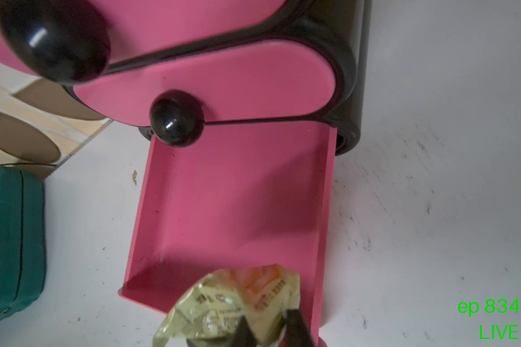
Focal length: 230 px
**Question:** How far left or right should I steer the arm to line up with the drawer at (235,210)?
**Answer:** 28 mm to the left

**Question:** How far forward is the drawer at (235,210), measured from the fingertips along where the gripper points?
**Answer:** 111 mm

